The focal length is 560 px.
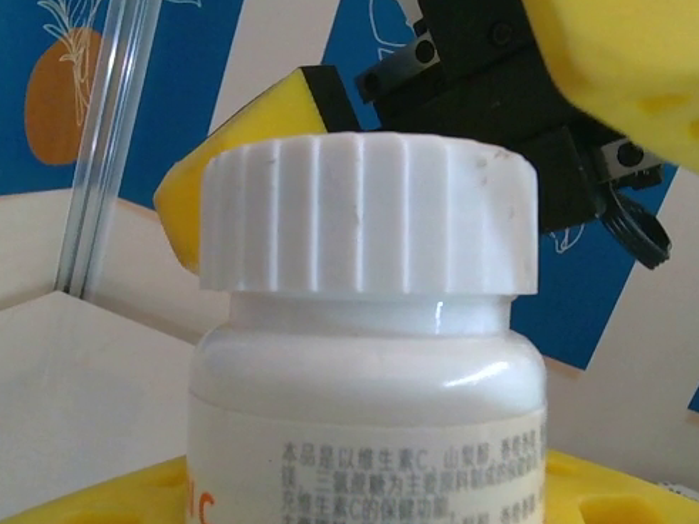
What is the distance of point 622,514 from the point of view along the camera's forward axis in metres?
0.066

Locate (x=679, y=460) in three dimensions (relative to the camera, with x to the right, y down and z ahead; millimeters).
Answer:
(392, 236, 659)

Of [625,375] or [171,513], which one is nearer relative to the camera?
[171,513]

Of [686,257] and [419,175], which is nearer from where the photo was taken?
[419,175]

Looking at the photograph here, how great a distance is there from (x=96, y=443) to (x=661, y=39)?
50.6 centimetres

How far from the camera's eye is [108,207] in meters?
0.724

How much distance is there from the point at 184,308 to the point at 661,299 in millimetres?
583

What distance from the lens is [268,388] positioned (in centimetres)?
5.1

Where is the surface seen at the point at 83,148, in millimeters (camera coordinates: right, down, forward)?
(-330, -140, 689)

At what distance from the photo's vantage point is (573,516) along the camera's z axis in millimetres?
63

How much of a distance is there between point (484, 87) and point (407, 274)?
10.7cm

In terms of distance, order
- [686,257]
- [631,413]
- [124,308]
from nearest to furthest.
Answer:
[686,257] → [631,413] → [124,308]

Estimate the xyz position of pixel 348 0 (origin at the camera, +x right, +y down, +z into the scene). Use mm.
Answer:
(-2, -299, 640)

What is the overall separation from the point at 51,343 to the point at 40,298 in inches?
4.31

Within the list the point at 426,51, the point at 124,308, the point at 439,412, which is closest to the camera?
the point at 439,412

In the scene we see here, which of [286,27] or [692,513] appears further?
[286,27]

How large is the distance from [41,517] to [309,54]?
0.653m

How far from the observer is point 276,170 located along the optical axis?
2.10 inches

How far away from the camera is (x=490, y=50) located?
0.137 metres

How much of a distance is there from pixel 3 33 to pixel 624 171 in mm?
579

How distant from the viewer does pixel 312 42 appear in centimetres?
65.5

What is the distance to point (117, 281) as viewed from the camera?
0.747 m

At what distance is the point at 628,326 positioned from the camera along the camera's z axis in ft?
2.113
